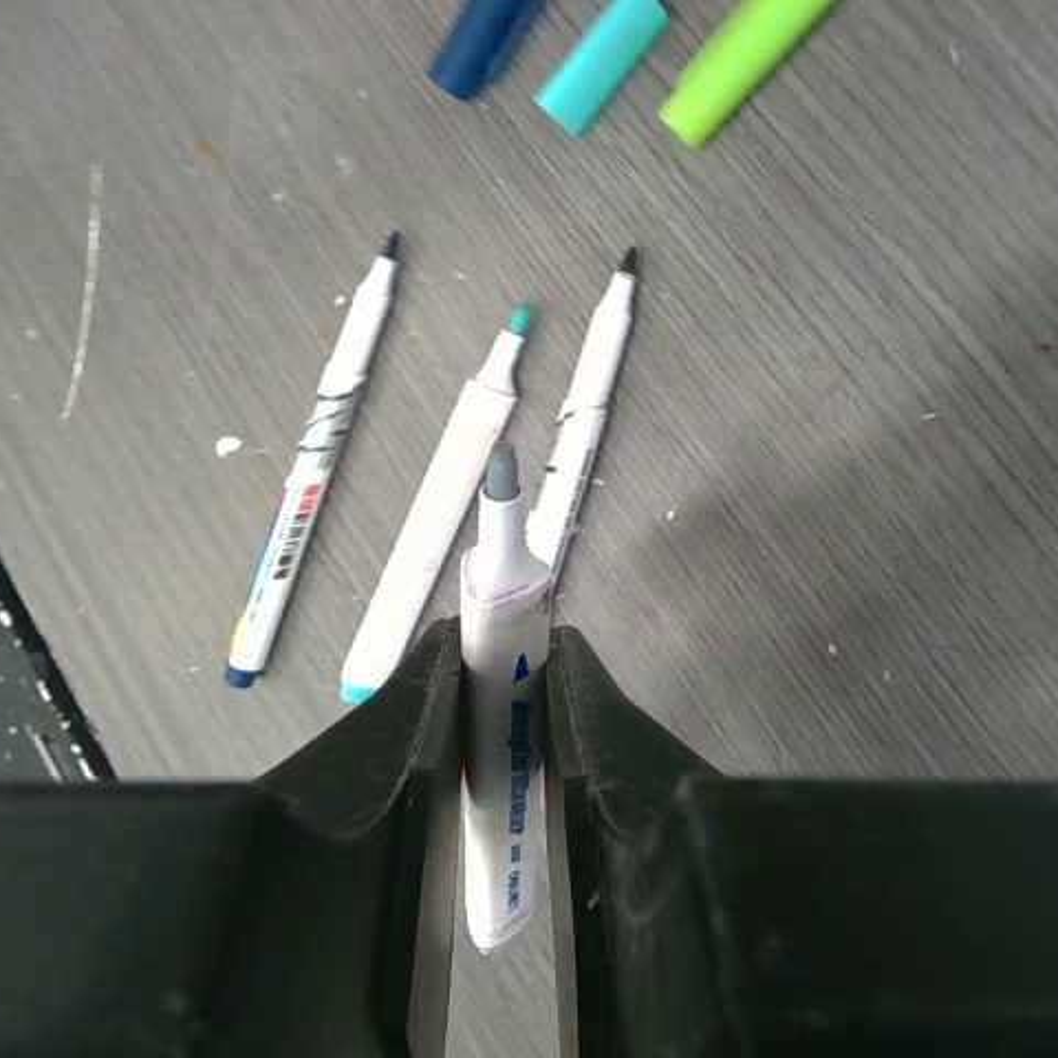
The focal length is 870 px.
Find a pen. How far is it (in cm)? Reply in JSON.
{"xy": [344, 375], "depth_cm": 22.1}
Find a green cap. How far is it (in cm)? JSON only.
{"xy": [717, 78], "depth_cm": 16.8}
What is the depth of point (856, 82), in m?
0.166
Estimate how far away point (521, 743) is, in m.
0.130
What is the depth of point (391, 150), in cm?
21.4
